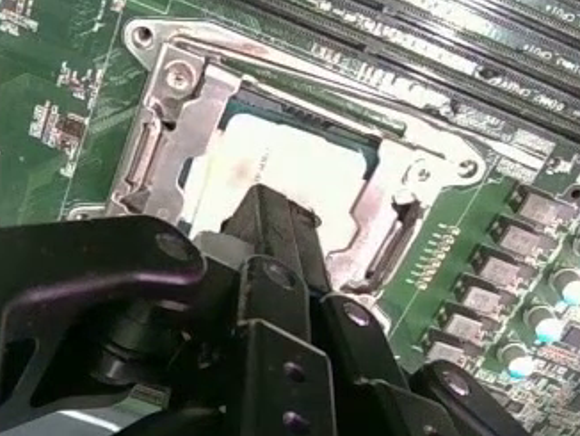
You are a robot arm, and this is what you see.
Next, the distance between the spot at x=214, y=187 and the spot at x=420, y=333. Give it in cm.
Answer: about 8.3 cm
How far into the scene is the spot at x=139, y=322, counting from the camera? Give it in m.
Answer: about 0.103 m
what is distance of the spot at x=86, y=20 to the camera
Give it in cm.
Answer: about 18.2 cm
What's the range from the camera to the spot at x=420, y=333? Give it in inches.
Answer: about 8.9 in
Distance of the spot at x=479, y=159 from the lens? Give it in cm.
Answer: about 20.1 cm
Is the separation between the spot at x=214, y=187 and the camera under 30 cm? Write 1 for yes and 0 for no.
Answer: 1
